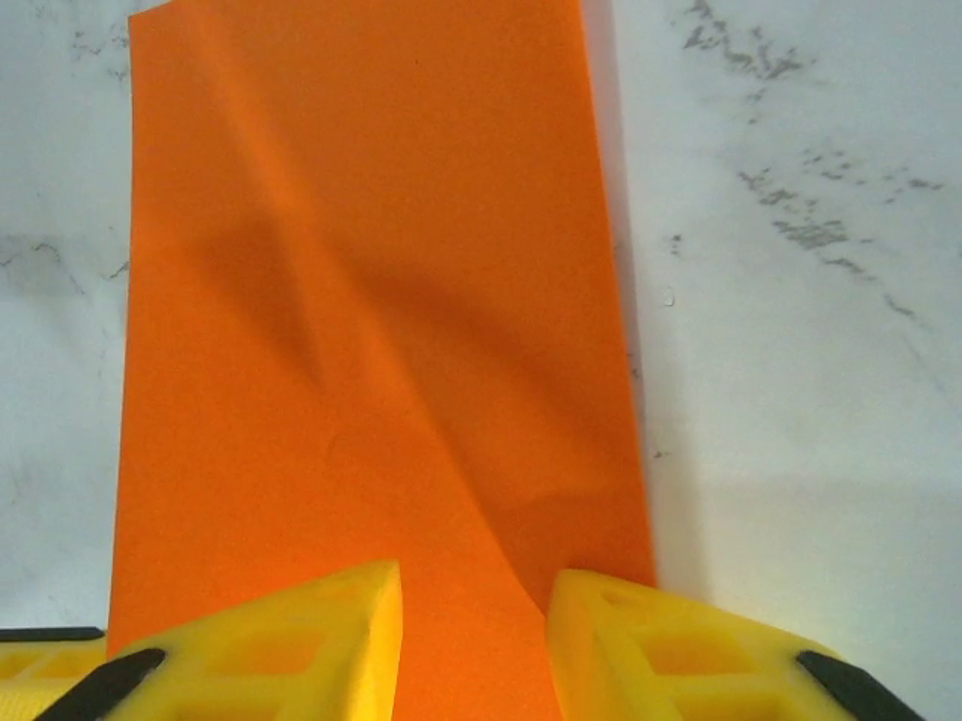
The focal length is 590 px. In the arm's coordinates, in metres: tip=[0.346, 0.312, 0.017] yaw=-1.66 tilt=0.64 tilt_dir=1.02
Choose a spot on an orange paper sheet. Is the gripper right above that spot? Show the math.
Orange paper sheet: at (379, 371)
Where the gripper would land: (493, 586)
Gap right in the picture ~ -0.022 m
Gap up in the picture ~ 0.033 m
Picture right, in the arm's axes = (cos(yaw), sin(yaw)) = (cos(-1.66), sin(-1.66)) = (-0.089, -0.996)
Picture up, in the arm's axes = (-sin(yaw), cos(yaw)) = (0.996, -0.089)
Move = gap right * picture right + gap up * picture up = -0.022 * (-0.089, -0.996) + 0.033 * (0.996, -0.089) = (0.035, 0.019) m
Target = tip + move = (0.346, 0.312) + (0.035, 0.019) = (0.381, 0.331) m
Distance to move = sqrt(0.035**2 + 0.019**2) = 0.040 m
Lined up (within 0.02 m)? 0.040 >= 0.02, so no
